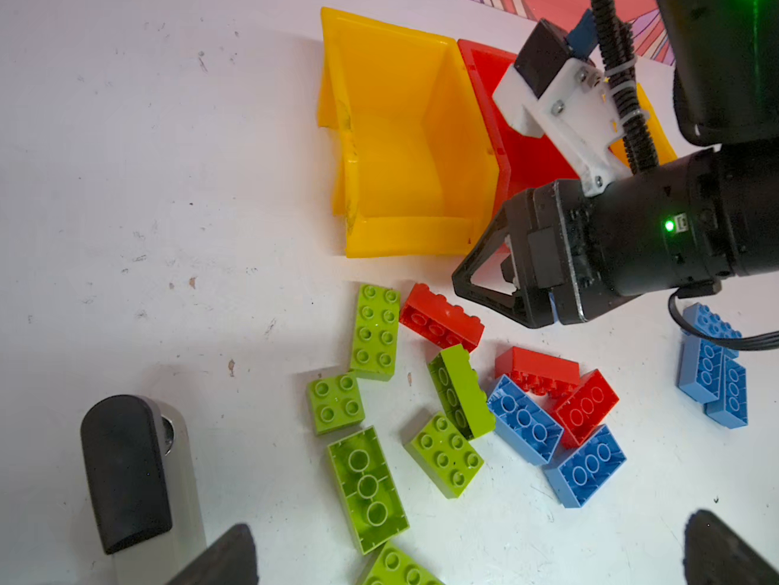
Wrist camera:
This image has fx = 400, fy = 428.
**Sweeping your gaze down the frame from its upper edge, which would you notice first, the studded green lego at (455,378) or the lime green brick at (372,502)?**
the studded green lego

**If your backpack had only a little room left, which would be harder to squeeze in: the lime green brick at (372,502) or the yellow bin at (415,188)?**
the yellow bin

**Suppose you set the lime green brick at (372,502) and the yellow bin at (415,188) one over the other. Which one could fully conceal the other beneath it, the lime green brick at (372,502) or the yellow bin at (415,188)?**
the yellow bin

